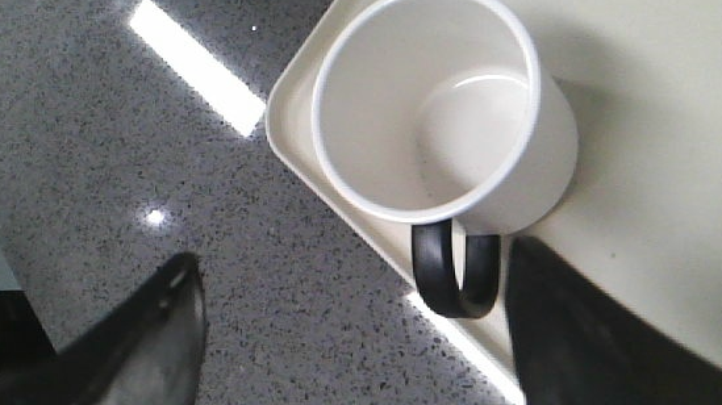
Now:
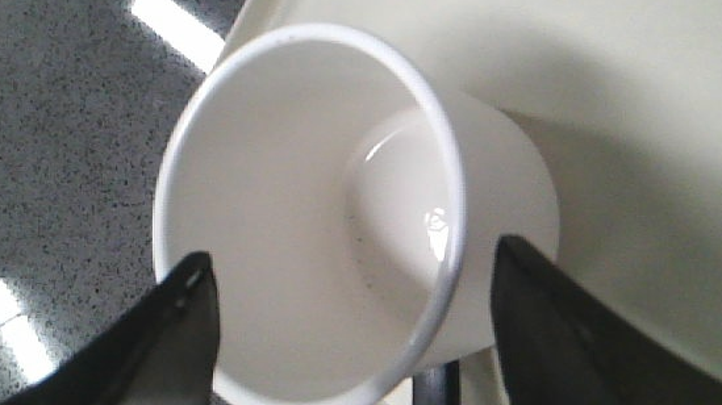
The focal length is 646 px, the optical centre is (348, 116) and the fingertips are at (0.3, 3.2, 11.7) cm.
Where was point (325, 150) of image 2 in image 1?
[410, 90]
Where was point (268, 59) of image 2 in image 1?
[402, 7]
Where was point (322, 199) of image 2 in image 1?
[403, 126]
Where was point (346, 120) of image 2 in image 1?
[429, 69]
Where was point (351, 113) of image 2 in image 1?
[433, 65]
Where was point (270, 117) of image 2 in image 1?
[387, 53]
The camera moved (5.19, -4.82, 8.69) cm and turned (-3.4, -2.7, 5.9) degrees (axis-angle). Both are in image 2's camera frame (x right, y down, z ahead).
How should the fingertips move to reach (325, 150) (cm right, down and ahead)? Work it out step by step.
In image 1: (410, 90)
Lens distortion: small
With the camera's turn undone = (410, 90) rotated by (3.4, 2.7, -5.9) degrees = (436, 43)
Shift in x = 436 − 325 = 111 px
Pixels from centre = 436 − 348 = 88 px
Depth = (focal length × move right − pixels from centre × move ahead) ÷ shift = (646 × 5.19 − 88 × 8.69) ÷ 111 = (3352.74 − 764.72) ÷ 111 = 2588.02 ÷ 111 = 23.3 cm
Right of the camera = (x − centre x) × depth ÷ focal length = (325 − 348) × 23.3 ÷ 646 = -0.8 cm
Down from the camera = (y − centre y) × depth ÷ focal length = (150 − 116) × 23.3 ÷ 646 = 1.2 cm
From the fingertips = (right, down, depth) − fingertips = (-0.8, 1.2, 23.3) − (0.3, 3.2, 11.7) = (-1.1, -2.0, 11.6) cm
Between the fingers? no
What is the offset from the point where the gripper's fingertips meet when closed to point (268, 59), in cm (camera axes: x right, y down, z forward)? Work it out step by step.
In image 1: (402, 7)
Lens distortion: small
With the camera's turn undone = (402, 7) rotated by (3.4, 2.7, -5.9) degrees = (420, -40)
Shift in x = 420 − 268 = 152 px
Pixels from centre = 420 − 348 = 72 px
Depth = (focal length × move right − pixels from centre × move ahead) ÷ shift = (646 × 5.19 − 72 × 8.69) ÷ 152 = (3352.74 − 625.68) ÷ 152 = 2727.06 ÷ 152 = 17.9 cm
Right of the camera = (x − centre x) × depth ÷ focal length = (268 − 348) × 17.9 ÷ 646 = -2.2 cm
Down from the camera = (y − centre y) × depth ÷ focal length = (59 − 116) × 17.9 ÷ 646 = -1.6 cm
From the fingertips = (right, down, depth) − fingertips = (-2.2, -1.6, 17.9) − (0.3, 3.2, 11.7) = (-2.5, -4.8, 6.2) cm
Between the fingers? no
